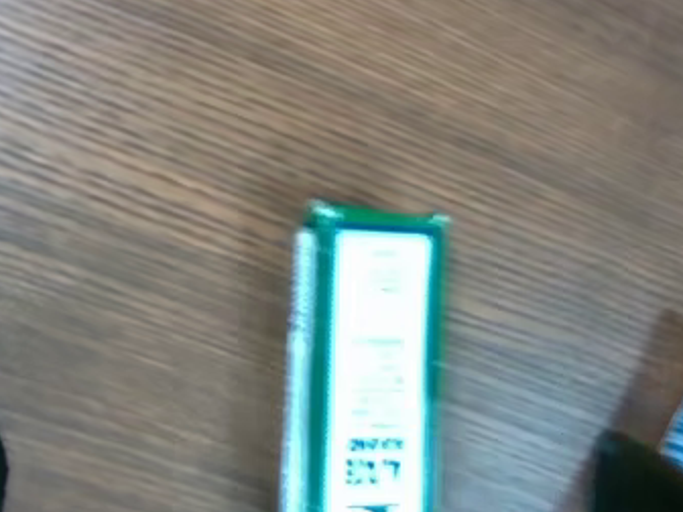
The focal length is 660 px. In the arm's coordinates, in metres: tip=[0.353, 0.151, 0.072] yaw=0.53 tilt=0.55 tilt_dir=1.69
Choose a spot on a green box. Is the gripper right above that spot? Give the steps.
Green box: pixel (358, 452)
Where the gripper would land: (222, 369)
Error right in the image ≈ 0.024 m
Error up in the image ≈ -0.012 m
Image right, in the arm's axes = (cos(yaw), sin(yaw)) = (cos(0.53), sin(0.53)) = (0.863, 0.506)
Image up, in the arm's axes = (-sin(yaw), cos(yaw)) = (-0.506, 0.863)
Move = error right * image right + error up * image up = 0.024 * (0.863, 0.506) + (-0.012) * (-0.506, 0.863) = (0.027, 0.002) m
Target = tip + move = (0.353, 0.151) + (0.027, 0.002) = (0.380, 0.153) m
Distance to move = sqrt(0.027^2 + 0.002^2) = 0.027 m
Lined up (within 0.02 m)? 0.027 >= 0.02, so no
